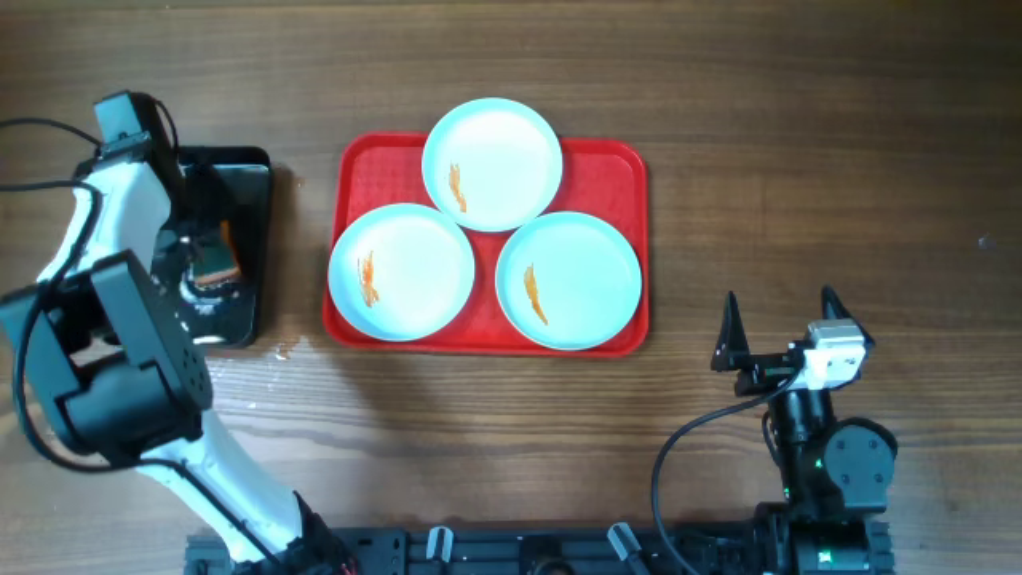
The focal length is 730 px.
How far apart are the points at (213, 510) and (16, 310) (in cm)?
22.2
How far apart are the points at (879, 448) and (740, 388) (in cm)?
15.1
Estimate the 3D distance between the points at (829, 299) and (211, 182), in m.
0.69
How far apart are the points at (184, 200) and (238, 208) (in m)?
0.12
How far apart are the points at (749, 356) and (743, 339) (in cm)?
1.9
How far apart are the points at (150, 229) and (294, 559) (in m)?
0.32
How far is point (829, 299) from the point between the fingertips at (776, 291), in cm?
5.1
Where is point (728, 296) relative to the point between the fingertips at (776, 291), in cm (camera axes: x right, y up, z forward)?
-5.2, -0.5, -1.0
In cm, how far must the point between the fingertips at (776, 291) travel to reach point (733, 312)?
6.1
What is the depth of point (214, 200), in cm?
84.4
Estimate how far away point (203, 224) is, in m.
0.84
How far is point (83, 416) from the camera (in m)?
0.49
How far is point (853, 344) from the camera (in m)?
0.69
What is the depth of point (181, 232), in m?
0.84
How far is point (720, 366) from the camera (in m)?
0.71
